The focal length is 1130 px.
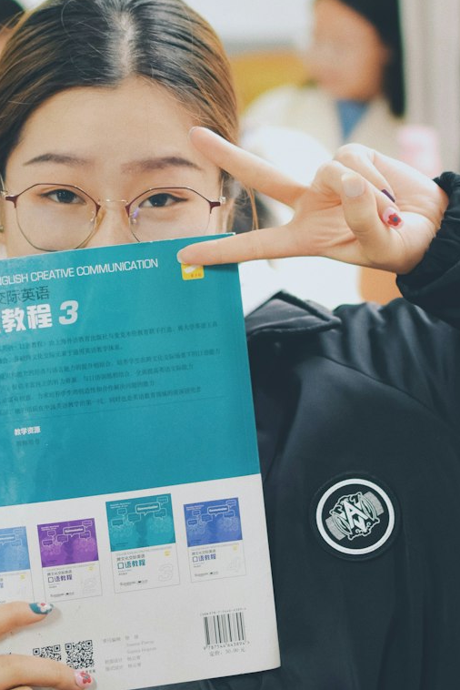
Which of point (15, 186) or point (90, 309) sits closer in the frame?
point (90, 309)

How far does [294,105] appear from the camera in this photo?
360 centimetres

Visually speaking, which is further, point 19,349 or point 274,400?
point 274,400

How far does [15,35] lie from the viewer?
1.07m

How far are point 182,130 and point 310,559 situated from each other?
38 cm

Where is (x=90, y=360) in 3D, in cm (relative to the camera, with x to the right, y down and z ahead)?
(-10, 1, 81)

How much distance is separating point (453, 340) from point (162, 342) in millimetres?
277

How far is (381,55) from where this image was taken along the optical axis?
3435 millimetres

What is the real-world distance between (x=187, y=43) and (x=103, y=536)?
476mm

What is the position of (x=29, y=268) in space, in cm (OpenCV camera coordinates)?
(-14, -5, 80)

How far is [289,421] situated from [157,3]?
422 mm

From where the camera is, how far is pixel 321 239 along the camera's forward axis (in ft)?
2.82

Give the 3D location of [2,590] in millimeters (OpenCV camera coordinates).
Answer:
(-161, 172, 814)

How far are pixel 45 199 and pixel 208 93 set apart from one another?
0.20m

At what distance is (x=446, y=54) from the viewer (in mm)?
2751

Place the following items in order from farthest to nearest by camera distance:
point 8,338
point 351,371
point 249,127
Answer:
point 249,127
point 351,371
point 8,338

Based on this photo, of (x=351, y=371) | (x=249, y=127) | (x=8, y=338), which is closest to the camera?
(x=8, y=338)

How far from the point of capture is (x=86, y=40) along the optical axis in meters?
1.00

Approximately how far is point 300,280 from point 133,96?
0.65m

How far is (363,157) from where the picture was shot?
2.78 feet

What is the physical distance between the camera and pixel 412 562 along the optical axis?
0.90 metres

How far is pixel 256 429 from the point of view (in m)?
0.92

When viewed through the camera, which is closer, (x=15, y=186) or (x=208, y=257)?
(x=208, y=257)
